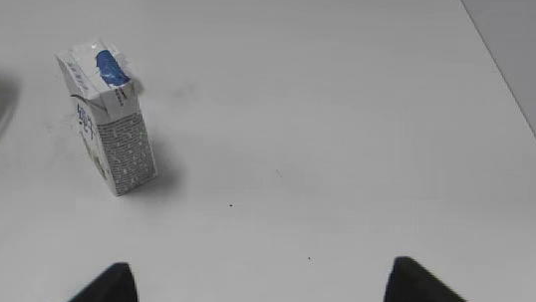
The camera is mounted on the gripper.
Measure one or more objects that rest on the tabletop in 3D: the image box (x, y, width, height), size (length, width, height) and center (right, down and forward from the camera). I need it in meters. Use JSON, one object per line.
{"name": "white drink carton", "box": [57, 39, 99, 156], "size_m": [0.129, 0.048, 0.101], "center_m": [-0.134, -0.043, 0.408]}

